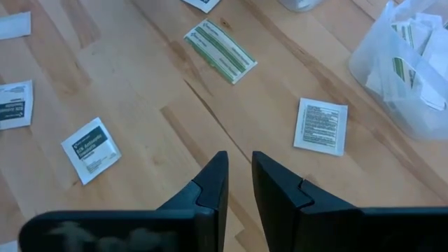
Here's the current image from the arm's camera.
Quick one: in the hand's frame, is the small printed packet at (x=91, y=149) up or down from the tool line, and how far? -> You'd move 5.7cm down.
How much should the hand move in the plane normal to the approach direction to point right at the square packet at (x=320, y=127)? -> Go 9.5cm right and 3.2cm down.
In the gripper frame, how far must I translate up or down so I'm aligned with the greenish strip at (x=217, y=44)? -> You need 5.0cm up.
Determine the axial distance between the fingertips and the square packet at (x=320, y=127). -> About 13.1cm, forward only.
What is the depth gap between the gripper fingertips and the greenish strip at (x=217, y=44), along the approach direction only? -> 19.2cm or so.
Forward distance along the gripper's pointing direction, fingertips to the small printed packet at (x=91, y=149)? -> Approx. 12.6cm.
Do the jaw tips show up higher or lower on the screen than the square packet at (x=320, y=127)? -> The jaw tips are lower in the photo.
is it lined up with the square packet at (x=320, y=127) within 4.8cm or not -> no
